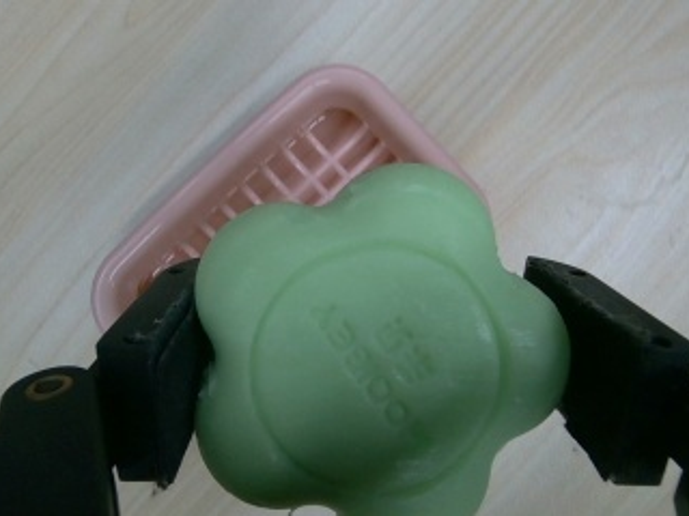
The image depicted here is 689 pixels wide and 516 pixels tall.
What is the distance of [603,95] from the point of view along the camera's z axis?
0.187 metres

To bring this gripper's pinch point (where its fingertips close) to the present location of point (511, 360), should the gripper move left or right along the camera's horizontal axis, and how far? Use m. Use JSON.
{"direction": "right", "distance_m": 0.020}

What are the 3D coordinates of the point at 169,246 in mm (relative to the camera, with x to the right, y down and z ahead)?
(-60, -4, 157)

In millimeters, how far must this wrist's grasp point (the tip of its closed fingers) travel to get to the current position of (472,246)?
42

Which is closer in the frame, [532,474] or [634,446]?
[634,446]

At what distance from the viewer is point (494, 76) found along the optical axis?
7.32 inches

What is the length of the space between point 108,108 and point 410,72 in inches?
4.70

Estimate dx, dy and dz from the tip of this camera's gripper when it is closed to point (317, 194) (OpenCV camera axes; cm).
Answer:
(-1.6, -3.1, 5.6)

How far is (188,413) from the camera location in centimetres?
7.6

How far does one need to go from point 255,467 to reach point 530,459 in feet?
0.495

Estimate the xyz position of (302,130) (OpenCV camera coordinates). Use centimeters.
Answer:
(-1.5, -4.5, 16.5)

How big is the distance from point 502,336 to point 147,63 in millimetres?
173

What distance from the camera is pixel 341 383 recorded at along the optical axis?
2.82 inches

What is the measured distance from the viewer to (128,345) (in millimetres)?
65

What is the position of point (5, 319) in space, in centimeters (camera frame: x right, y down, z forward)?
(-13.4, 2.4, 17.9)

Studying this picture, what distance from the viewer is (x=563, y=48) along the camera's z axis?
187 millimetres

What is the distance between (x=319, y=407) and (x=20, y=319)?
0.539 ft

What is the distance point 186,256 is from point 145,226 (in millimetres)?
19

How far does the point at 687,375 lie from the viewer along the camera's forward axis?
2.71 inches

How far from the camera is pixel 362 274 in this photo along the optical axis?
0.071 metres

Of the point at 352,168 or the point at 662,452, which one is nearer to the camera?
the point at 662,452

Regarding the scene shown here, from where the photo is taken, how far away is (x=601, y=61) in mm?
187

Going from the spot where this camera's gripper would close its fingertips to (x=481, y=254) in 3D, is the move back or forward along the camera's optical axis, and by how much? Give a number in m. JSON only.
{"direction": "back", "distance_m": 0.038}

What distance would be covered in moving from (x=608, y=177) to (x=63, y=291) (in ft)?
0.722
